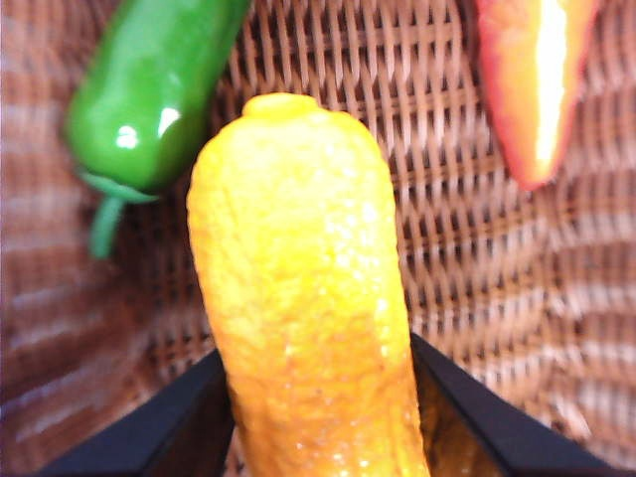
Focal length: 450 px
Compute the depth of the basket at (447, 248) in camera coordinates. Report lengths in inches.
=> Around 5.8 in.
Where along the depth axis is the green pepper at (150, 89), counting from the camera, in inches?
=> Around 4.3 in.
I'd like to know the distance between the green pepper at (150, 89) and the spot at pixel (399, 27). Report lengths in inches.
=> Around 3.1 in.
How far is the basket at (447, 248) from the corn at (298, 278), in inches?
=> Around 3.0 in.
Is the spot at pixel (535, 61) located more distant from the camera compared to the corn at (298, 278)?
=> Yes.
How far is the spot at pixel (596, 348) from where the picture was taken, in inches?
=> Around 5.5 in.
